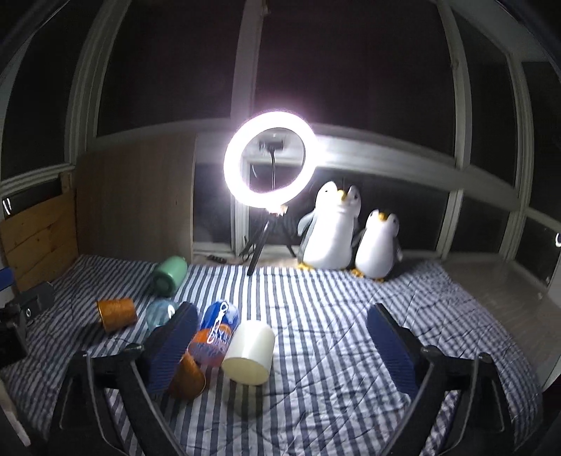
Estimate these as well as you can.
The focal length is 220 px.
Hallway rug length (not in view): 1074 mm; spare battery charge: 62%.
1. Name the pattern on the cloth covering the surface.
The cloth has dark and white stripes.
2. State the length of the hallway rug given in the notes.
The hallway rug is 1074 mm long.
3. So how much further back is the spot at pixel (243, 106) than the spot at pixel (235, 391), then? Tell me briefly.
The spot at pixel (243, 106) sits 295 mm further back.
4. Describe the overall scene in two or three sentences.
A lit ring light on a tripod stands at the back of a surface covered with cloth, next to two penguin plush toys, with dark windows behind. Several cups and a blue can-like item lie in a group on the left side of the cloth. Dark gripper fingers reach in from the bottom of the view.
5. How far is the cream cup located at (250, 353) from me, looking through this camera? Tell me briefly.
299 mm from the camera.
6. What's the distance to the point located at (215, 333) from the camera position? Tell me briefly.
Roughly 342 mm from the viewpoint.
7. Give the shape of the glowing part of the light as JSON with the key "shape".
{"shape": "ring"}
